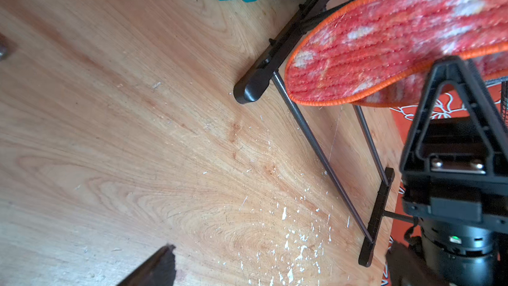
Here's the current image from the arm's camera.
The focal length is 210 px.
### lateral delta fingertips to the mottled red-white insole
14.6 centimetres right or so.

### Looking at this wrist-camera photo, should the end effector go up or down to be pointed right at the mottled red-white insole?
Direction: up.

